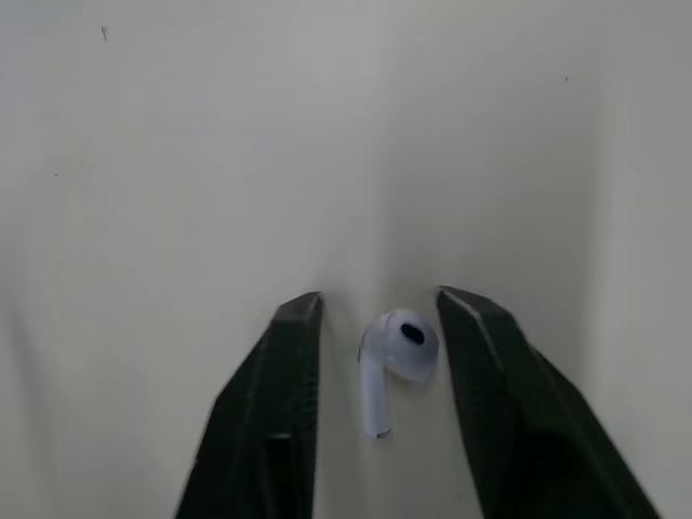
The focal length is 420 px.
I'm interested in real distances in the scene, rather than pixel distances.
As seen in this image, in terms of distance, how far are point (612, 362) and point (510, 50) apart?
0.08 metres

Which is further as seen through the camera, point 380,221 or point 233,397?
point 380,221

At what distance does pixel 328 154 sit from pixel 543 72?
50 mm

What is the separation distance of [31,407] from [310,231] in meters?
0.10

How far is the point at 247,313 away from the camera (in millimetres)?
105

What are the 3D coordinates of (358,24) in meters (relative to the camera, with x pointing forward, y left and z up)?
(0.091, -0.003, 0.051)

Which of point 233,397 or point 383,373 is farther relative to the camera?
point 383,373

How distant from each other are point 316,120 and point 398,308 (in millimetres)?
48

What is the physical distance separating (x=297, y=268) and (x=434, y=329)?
0.116 ft

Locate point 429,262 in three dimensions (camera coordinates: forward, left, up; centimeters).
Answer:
(9.9, -2.0, 0.0)

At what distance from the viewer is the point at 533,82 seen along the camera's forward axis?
0.09 metres

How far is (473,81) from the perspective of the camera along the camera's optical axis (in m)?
0.09

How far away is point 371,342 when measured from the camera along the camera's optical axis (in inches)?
3.92

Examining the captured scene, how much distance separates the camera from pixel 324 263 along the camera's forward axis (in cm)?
10.2

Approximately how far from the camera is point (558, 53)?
0.09 m

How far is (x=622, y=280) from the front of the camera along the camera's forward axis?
96 mm

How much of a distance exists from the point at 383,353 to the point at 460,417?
0.073ft

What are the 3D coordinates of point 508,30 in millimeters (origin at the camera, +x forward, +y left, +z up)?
(90, -35, 49)

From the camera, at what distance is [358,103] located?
95 millimetres

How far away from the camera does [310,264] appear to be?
10.2 centimetres

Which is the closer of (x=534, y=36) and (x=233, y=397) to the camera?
(x=233, y=397)
